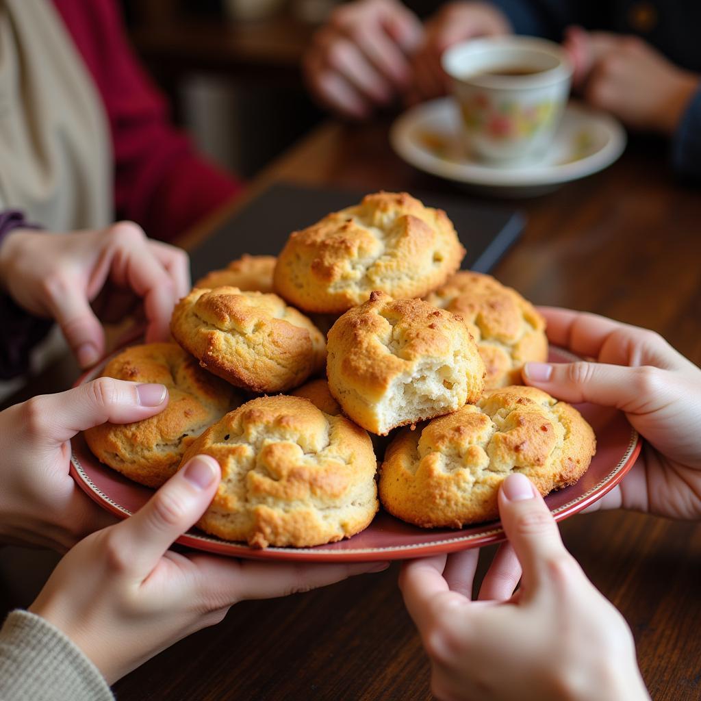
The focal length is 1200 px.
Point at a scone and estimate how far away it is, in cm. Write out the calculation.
Location: (485, 458)
Edges: (381, 493), (585, 422)
Span in pixels = sqrt((585 - 381)^2 + (493 - 422)^2) = 216 px
Real span: about 8.9 cm
Depth = focal length * real span / span in pixels = 1200 * 8.9 / 216 = 49.4 cm
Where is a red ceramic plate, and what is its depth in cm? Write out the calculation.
Location: (386, 525)
Edges: (100, 504), (617, 483)
Span in pixels = sqrt((617 - 100)^2 + (504 - 483)^2) = 517 px
Real span: about 21.2 cm
Depth = focal length * real span / span in pixels = 1200 * 21.2 / 517 = 49.2 cm
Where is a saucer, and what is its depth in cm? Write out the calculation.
Location: (520, 179)
Edges: (391, 146), (621, 152)
Span in pixels = sqrt((621 - 391)^2 + (152 - 146)^2) = 230 px
Real span: about 16.4 cm
Depth = focal length * real span / span in pixels = 1200 * 16.4 / 230 = 85.6 cm
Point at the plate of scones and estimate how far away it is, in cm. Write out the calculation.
Location: (352, 398)
Edges: (79, 381), (617, 411)
Span in pixels = sqrt((617 - 79)^2 + (411 - 381)^2) = 539 px
Real span: about 22.8 cm
Depth = focal length * real span / span in pixels = 1200 * 22.8 / 539 = 50.8 cm
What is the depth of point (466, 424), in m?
0.497
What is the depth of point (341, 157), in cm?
90.7
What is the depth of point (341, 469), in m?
0.480
